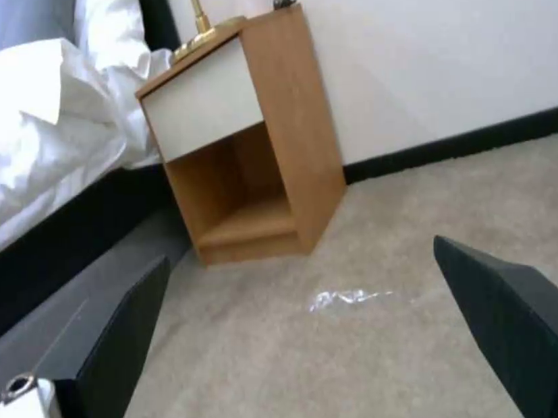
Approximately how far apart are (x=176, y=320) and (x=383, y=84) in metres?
0.724

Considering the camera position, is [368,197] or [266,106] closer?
[266,106]

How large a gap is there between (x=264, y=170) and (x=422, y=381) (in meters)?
0.814

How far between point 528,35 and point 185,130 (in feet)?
2.655

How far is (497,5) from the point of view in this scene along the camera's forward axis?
29.29 inches

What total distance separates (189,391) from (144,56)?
0.787 meters

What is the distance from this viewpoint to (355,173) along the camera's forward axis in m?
1.037

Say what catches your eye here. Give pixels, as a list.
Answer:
- thin clear scrap (347, 298)

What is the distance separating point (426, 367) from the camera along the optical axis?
45.0cm

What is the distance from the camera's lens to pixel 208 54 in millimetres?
753

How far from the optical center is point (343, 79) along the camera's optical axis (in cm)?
96.1

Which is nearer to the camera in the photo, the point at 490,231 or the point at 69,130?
the point at 490,231

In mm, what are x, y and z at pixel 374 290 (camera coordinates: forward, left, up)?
(616, -177, -114)

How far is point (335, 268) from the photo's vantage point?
2.399 ft

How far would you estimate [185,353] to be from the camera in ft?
2.352

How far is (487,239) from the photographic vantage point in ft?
1.964

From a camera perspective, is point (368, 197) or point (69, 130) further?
point (368, 197)

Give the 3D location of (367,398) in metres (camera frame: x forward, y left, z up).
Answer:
(0.451, -0.121, -0.195)
